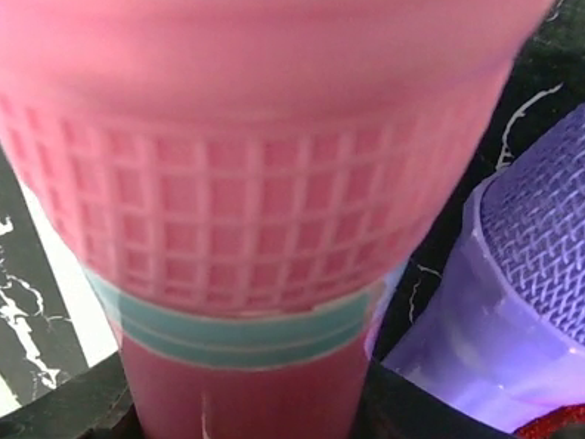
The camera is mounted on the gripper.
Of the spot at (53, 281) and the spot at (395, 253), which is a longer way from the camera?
the spot at (53, 281)
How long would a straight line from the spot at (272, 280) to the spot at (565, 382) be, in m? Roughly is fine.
0.07 m
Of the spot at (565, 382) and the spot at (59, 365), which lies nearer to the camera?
the spot at (565, 382)
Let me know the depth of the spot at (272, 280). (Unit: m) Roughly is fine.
0.06 m
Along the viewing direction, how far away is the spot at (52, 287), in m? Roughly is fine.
0.20 m
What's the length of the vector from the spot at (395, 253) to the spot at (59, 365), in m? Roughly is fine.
0.21 m
